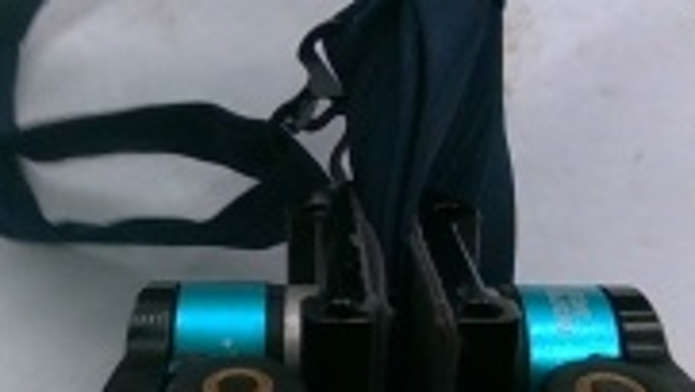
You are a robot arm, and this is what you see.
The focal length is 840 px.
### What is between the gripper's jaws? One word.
Fabric

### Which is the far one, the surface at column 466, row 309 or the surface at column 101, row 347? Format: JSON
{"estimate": "surface at column 101, row 347"}

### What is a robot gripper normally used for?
Grasping and holding objects

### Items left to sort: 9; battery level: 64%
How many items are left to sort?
9 items

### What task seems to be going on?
Gripping a piece of dark fabric

